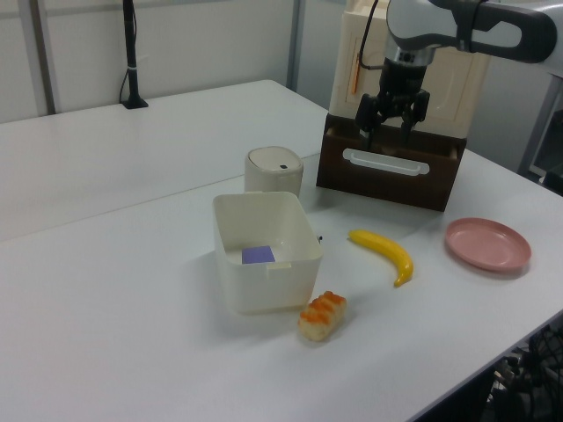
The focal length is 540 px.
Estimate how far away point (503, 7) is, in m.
0.666
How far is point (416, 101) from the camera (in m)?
1.008
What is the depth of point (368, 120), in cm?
96.1
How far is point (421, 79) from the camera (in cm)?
94.1
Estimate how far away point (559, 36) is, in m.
0.630
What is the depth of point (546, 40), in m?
0.632
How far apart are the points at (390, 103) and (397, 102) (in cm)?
1.6
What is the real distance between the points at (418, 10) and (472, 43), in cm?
9.4
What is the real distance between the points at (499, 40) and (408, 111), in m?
0.327
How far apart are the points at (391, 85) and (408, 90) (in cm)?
3.2
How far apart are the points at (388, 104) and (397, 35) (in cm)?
19.8
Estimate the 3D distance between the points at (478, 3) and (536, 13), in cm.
7.5
